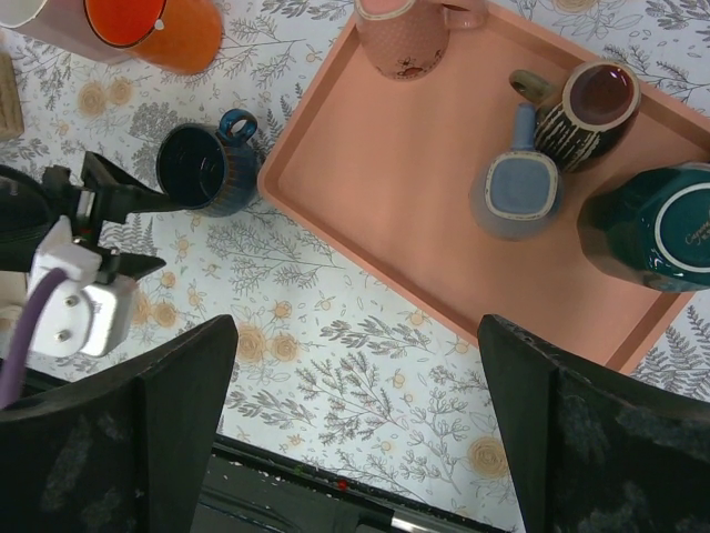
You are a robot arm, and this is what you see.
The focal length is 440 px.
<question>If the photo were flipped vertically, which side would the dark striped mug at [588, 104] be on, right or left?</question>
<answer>right</answer>
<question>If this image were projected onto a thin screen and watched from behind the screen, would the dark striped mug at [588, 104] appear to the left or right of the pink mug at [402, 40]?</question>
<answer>left</answer>
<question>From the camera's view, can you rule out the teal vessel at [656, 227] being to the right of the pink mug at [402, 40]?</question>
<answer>no</answer>
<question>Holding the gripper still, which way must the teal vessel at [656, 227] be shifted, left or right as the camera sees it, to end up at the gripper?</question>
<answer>left</answer>
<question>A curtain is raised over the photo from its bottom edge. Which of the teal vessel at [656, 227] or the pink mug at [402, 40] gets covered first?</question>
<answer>the teal vessel</answer>
